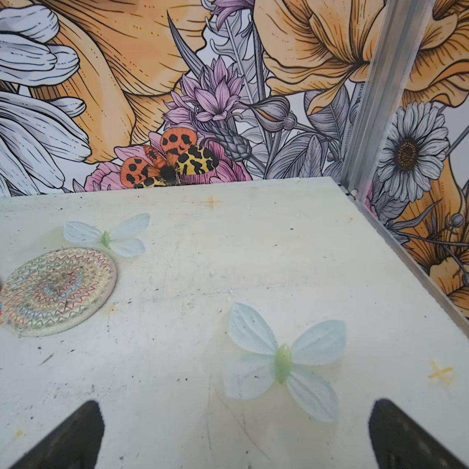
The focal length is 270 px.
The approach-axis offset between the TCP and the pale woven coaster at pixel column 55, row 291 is 158mm.
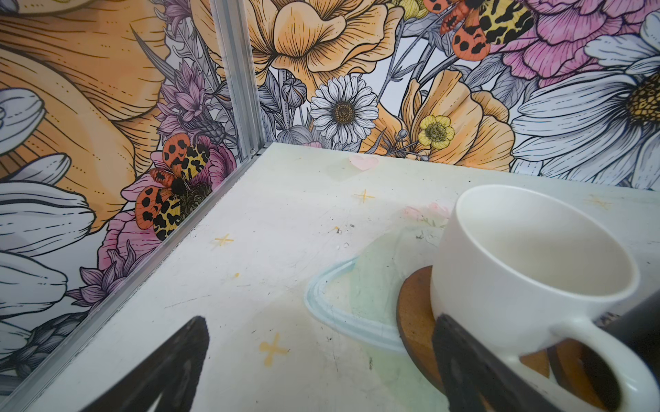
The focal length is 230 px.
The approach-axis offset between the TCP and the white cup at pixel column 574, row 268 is 42mm.
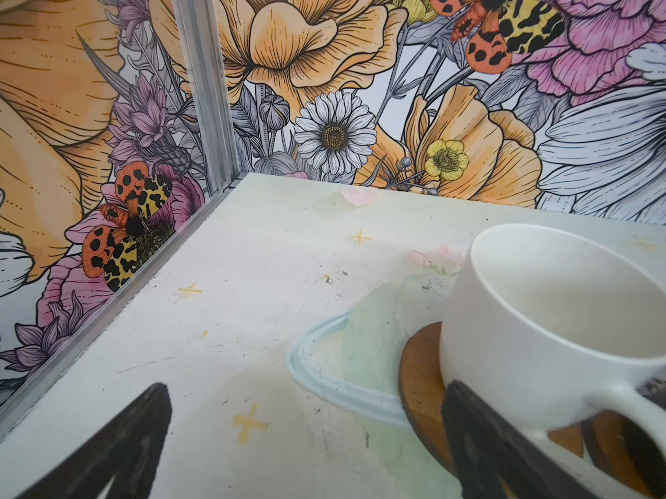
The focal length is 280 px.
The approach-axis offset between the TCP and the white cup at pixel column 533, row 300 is 74mm.
